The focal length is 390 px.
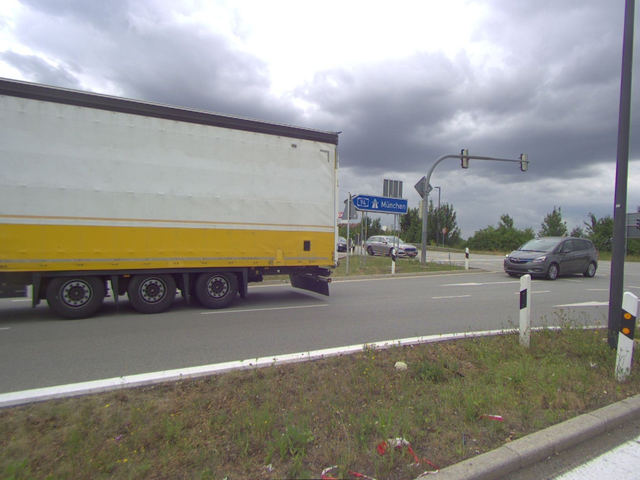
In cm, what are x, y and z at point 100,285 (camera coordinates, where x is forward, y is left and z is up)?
(735, 410, -81)

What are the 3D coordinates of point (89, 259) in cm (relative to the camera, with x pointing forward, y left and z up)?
(725, 426, -34)

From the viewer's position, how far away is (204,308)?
8.16 meters

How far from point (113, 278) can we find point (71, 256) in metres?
1.80

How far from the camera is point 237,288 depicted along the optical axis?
28.8 feet

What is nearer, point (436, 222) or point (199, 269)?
point (199, 269)

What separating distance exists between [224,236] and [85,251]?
8.49ft

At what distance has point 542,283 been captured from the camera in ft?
43.2

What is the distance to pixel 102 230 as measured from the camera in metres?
7.35

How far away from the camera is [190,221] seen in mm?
8136

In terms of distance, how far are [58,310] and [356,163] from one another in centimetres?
727

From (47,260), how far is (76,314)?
1.11 metres

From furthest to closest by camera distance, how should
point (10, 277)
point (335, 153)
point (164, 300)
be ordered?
point (335, 153), point (164, 300), point (10, 277)

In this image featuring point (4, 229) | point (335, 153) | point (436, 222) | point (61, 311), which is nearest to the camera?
point (4, 229)

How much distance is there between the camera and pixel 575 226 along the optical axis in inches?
1716

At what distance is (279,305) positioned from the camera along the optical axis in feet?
28.7

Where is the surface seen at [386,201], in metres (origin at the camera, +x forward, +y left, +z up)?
(19.71, -3.32, 1.87)

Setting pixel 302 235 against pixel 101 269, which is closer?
pixel 101 269

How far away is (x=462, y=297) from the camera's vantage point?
1017 cm

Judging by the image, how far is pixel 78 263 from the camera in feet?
23.6

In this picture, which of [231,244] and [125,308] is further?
[231,244]

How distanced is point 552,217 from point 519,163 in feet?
77.6

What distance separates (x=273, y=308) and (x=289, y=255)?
136 cm
